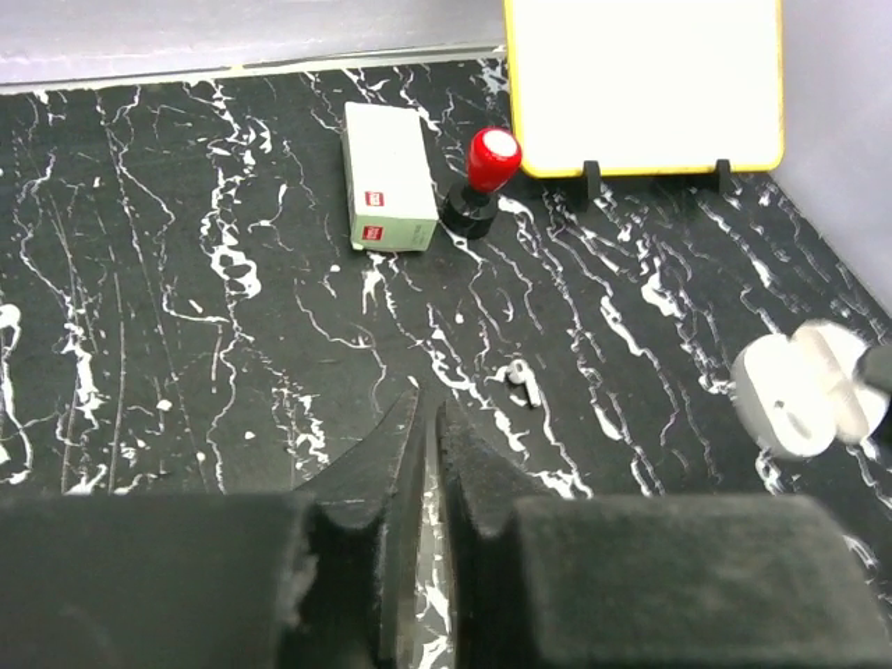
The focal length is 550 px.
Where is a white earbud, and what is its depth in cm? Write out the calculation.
Location: (521, 375)
Opposite edges: (511, 364), (541, 399)
Span in pixels = sqrt((541 - 511)**2 + (399 - 364)**2) = 46 px
Actual span ~ 3.0 cm
Distance = focal length * actual span / span in pixels = 550 * 3.0 / 46 = 35.9 cm
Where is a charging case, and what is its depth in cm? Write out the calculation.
Location: (800, 397)
Opposite edges: (790, 337), (826, 447)
Span in pixels = sqrt((826 - 790)**2 + (447 - 337)**2) = 116 px
Actual span ~ 4.4 cm
Distance = focal length * actual span / span in pixels = 550 * 4.4 / 116 = 20.9 cm
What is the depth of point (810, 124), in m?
0.561
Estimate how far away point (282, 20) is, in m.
0.448
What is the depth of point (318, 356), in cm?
33.5
